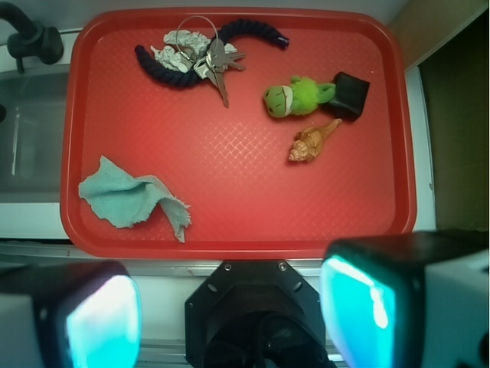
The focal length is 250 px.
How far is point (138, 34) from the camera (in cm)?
30.8
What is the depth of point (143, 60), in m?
0.30
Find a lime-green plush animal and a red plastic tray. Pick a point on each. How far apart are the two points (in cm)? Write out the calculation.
Lime-green plush animal: at (295, 96), depth: about 27.3 cm
Red plastic tray: at (230, 229), depth: about 29.1 cm
Gap across the image: about 16.3 cm
Depth gap = 29.1 - 27.3 = 1.8 cm
Distance = sqrt(gap across the image^2 + depth gap^2) = sqrt(16.3^2 + 1.8^2) = 16.4 cm
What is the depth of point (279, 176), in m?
0.30
